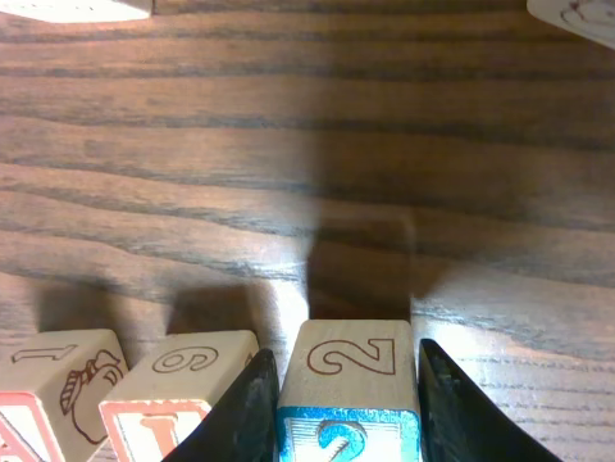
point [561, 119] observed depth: 9 centimetres.
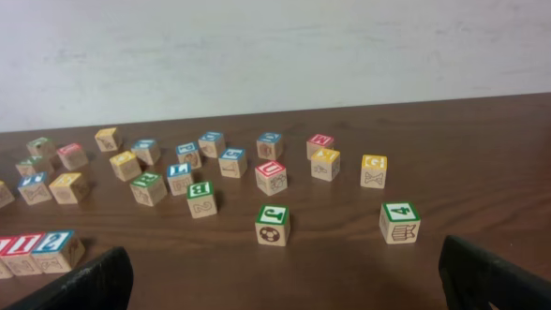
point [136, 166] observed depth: 45 centimetres.
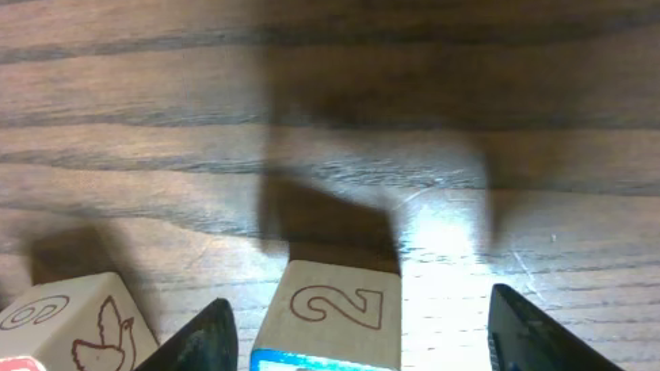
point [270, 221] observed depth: 11 centimetres.
